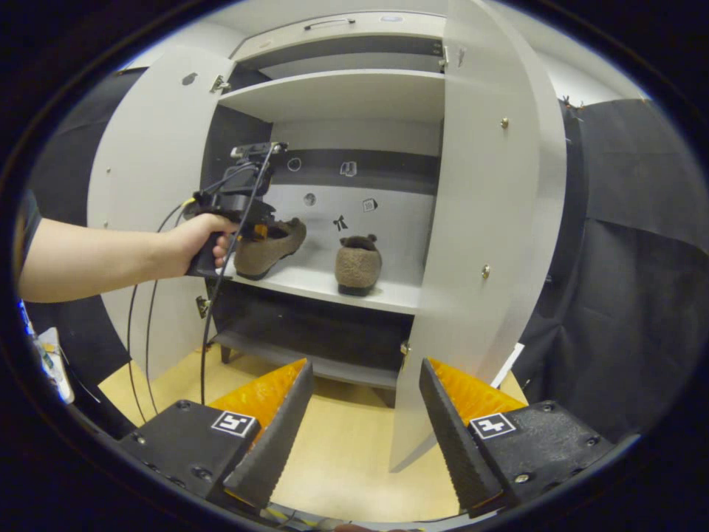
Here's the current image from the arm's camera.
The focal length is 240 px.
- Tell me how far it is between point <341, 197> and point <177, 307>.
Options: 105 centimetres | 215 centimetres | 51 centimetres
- 51 centimetres
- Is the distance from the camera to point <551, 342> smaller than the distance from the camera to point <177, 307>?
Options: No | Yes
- No
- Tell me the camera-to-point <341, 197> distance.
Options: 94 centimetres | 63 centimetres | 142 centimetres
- 63 centimetres
